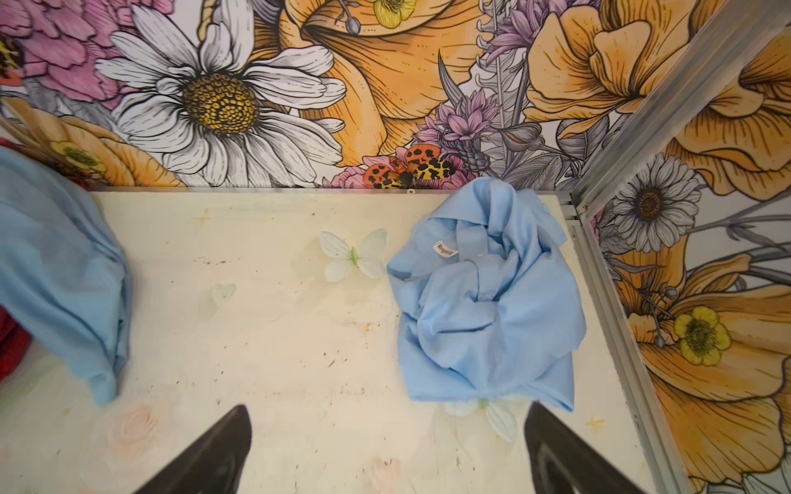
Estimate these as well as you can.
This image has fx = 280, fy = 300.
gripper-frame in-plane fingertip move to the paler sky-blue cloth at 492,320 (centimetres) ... 10.9 to the right and 9.0 down
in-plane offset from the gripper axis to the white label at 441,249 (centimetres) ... 7.4 to the right and 6.6 down
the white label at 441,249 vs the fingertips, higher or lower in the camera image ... higher
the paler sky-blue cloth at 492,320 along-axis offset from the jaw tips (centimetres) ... 16.3
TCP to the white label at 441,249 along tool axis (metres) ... 0.269
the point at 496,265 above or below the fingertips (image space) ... above
